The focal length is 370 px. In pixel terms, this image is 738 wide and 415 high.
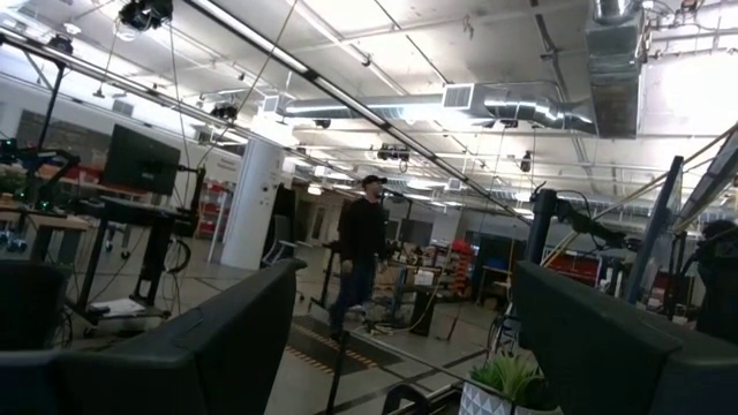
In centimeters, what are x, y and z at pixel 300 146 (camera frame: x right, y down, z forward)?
(-83.9, -73.6, 436.6)

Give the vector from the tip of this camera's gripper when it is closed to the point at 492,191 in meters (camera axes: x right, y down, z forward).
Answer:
(1.384, -0.229, 4.210)

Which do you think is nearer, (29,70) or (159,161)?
(159,161)

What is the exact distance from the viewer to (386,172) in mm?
4397

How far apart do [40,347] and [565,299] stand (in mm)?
2204

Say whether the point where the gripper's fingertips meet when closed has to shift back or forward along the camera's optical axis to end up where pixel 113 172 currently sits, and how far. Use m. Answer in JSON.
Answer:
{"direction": "forward", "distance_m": 1.626}

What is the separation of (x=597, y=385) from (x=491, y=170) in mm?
4529

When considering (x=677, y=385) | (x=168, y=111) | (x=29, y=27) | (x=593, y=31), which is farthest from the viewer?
(x=168, y=111)

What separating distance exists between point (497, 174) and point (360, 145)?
1639 mm

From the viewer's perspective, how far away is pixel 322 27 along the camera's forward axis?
112.90 inches

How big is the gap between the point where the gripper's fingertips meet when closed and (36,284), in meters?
2.15

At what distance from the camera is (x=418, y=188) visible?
4368 mm

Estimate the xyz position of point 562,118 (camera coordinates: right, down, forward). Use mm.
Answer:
(1430, -693, 2800)

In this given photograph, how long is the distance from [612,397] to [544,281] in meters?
0.03

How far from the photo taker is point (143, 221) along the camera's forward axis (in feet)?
6.66

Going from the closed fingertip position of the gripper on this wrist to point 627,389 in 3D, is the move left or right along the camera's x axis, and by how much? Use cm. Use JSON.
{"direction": "right", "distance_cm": 3.4}

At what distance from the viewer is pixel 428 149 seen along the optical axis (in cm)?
435.6

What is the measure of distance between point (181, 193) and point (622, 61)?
260.9cm

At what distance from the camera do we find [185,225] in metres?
2.17

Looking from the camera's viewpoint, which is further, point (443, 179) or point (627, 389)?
point (443, 179)

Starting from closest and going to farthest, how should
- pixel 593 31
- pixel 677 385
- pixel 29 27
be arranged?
pixel 677 385, pixel 593 31, pixel 29 27

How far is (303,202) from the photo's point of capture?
4246 millimetres

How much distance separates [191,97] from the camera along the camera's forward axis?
417.0cm

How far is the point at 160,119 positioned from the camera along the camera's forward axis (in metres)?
3.89

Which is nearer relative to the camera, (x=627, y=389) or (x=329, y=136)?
(x=627, y=389)

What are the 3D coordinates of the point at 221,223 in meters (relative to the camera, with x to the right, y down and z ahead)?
(-1.564, 0.135, 3.881)

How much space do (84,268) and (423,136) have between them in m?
3.39
